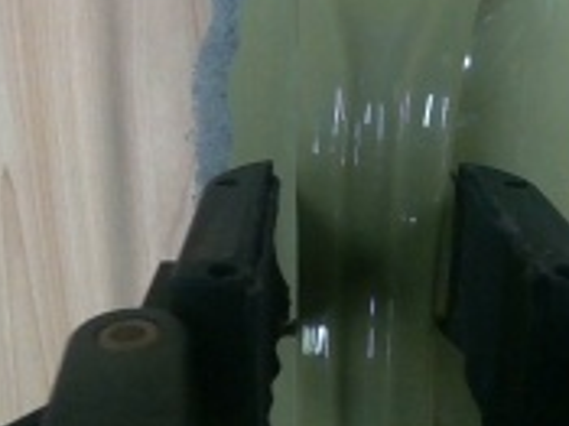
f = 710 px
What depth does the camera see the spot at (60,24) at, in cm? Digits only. 20.1
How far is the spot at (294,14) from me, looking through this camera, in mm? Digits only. 98
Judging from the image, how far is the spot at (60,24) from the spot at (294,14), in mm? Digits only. 124
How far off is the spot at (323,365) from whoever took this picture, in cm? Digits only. 10.3
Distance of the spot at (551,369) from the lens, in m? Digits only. 0.077
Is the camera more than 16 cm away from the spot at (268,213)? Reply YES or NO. NO
